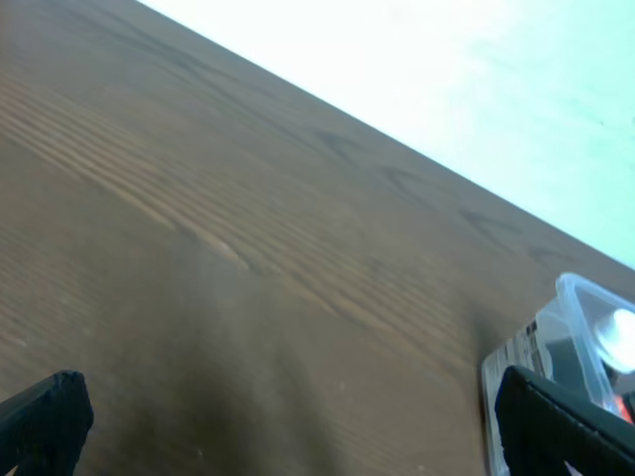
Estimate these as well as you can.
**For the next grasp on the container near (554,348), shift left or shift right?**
right

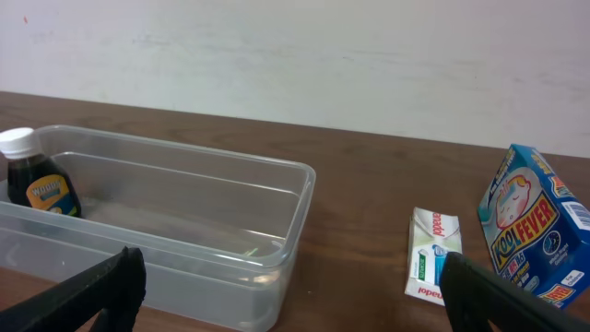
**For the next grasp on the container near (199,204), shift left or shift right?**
left

